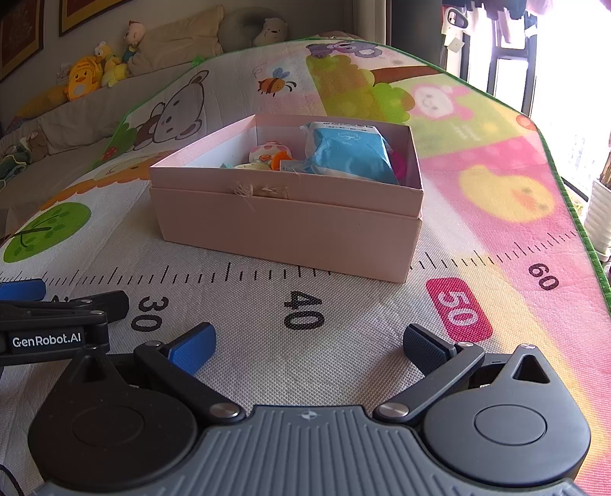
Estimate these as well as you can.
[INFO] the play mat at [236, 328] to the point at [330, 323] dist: 2.2 inches
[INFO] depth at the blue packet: 8.4 inches
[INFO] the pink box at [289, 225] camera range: 7.3 inches
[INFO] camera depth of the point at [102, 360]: 2.6 inches
